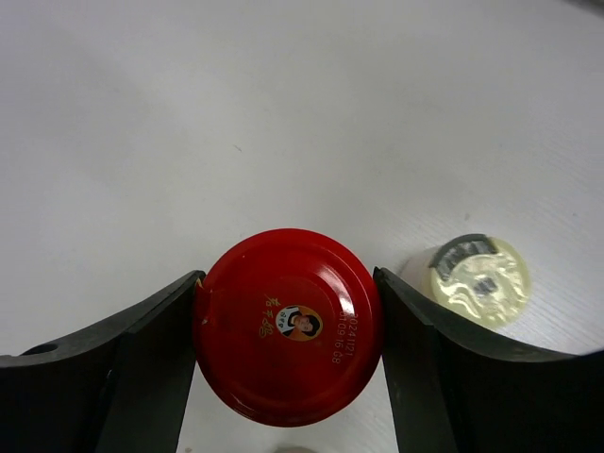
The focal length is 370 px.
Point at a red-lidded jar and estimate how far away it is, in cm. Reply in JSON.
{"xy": [288, 329], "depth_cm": 11.5}
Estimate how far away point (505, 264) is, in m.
0.18
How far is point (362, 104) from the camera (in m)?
0.32
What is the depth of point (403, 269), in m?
0.28
